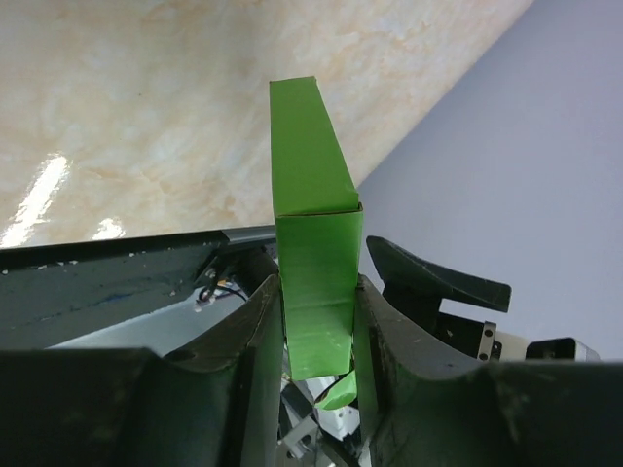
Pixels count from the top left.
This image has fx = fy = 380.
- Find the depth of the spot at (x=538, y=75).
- Relative to the camera, the spot at (x=538, y=75) sits at a depth of 0.659 m.
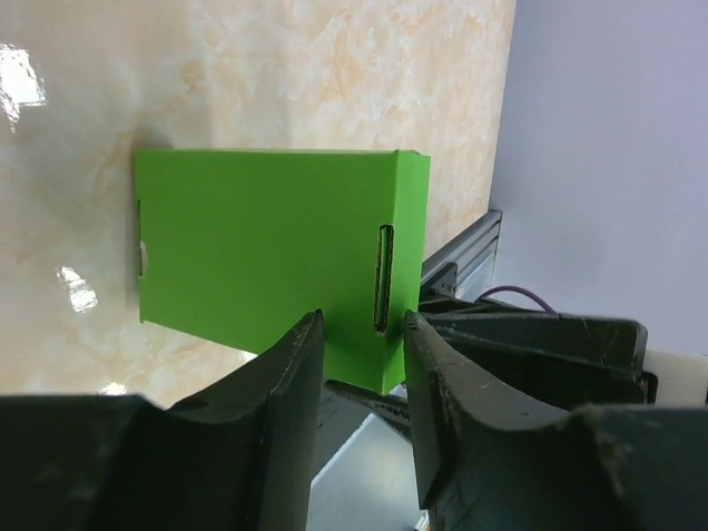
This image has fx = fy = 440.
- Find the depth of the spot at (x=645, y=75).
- Relative to the camera, the spot at (x=645, y=75) sits at a depth of 0.559 m.
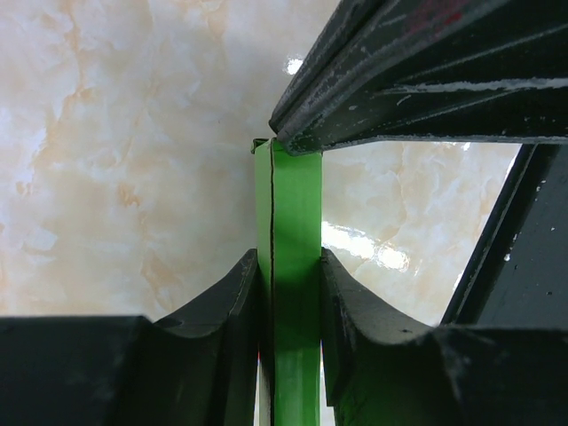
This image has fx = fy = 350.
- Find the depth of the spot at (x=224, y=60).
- Relative to the camera, the spot at (x=224, y=60) sits at a depth of 0.194 m.
